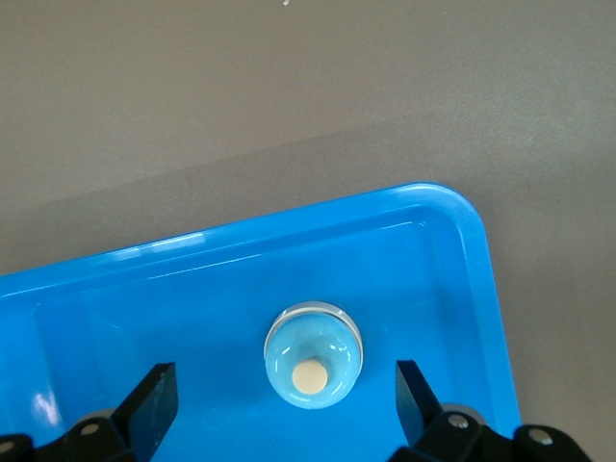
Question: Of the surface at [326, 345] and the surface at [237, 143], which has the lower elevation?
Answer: the surface at [237, 143]

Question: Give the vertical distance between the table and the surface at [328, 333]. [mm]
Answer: roughly 30 mm

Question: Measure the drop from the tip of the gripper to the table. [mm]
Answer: roughly 91 mm

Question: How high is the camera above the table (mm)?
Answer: roughly 247 mm

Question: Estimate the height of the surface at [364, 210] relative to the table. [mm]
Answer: roughly 33 mm

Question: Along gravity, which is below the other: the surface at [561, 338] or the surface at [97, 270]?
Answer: the surface at [561, 338]

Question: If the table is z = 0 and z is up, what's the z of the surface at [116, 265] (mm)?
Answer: roughly 34 mm

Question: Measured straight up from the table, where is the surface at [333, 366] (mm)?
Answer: roughly 36 mm

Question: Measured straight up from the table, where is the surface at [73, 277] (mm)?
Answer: roughly 36 mm

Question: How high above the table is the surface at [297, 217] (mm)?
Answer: roughly 35 mm

